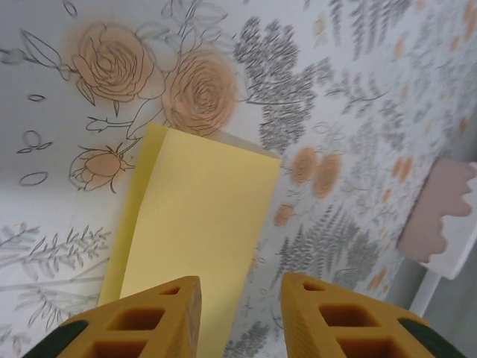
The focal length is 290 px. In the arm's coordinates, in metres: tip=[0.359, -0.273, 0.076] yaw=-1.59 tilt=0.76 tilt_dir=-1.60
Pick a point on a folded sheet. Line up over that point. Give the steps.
Folded sheet: pixel (201, 216)
Spot straight below the gripper: (157, 222)
Offset right in the image ≈ 0.022 m
Offset up in the image ≈ -0.006 m (measured in the arm's xy plane; from this camera angle, the point appears above the landing spot)
Image right, in the arm's axes = (cos(yaw), sin(yaw)) = (cos(-1.59), sin(-1.59)) = (-0.019, -1.000)
Image up, in the arm's axes = (-sin(yaw), cos(yaw)) = (1.000, -0.019)
Move = offset right · image right + offset up · image up = 0.022 · (-0.019, -1.000) + (-0.006) · (1.000, -0.019) = (-0.006, -0.022) m
Target = tip + move = (0.359, -0.273) + (-0.006, -0.022) = (0.353, -0.295) m
Distance to move = √((-0.006)² + (-0.022)²) = 0.023 m
Lined up before moving (within 0.02 m)? 0.023 ≥ 0.02, so no
